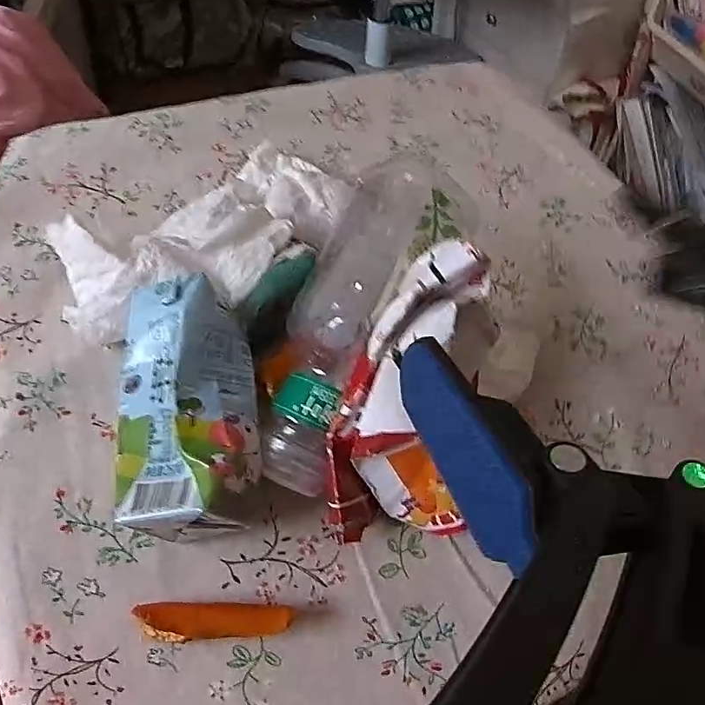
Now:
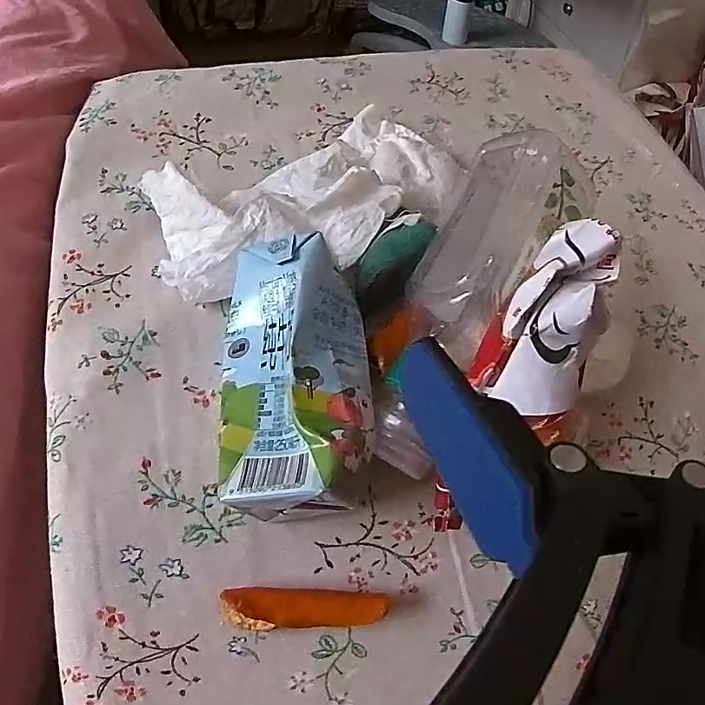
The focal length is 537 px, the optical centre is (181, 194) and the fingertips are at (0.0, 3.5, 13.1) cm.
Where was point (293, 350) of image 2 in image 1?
[177, 383]
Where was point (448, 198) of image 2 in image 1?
[339, 227]
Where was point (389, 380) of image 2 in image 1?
[276, 406]
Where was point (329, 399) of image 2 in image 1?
[210, 426]
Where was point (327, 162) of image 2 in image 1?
[220, 203]
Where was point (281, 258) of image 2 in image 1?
[165, 299]
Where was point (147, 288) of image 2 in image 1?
[57, 333]
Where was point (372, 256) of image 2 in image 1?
[258, 290]
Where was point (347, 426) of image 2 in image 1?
[228, 450]
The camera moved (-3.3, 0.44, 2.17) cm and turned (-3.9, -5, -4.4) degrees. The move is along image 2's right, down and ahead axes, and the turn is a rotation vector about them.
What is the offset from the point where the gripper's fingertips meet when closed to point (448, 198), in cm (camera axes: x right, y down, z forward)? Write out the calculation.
Match in image 1: (339, 227)
Lens distortion: too large to triangulate
Depth by eye ~ 30.1 cm
Right of the camera ~ 16.4 cm
Down from the camera ~ 0.3 cm
Offset = (right, down, depth) - fingertips = (16.4, 0.3, 30.1) - (0.0, 3.5, 13.1) = (16.4, -3.2, 17.0) cm
Between the fingers? no
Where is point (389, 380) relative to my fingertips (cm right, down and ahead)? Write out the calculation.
Match in image 1: (276, 406)
Lens distortion: too large to triangulate
Depth by eye ~ 20.6 cm
Right of the camera ~ 8.8 cm
Down from the camera ~ 7.9 cm
Offset = (right, down, depth) - fingertips = (8.8, 7.9, 20.6) - (0.0, 3.5, 13.1) = (8.8, 4.4, 7.5) cm
Between the fingers? no
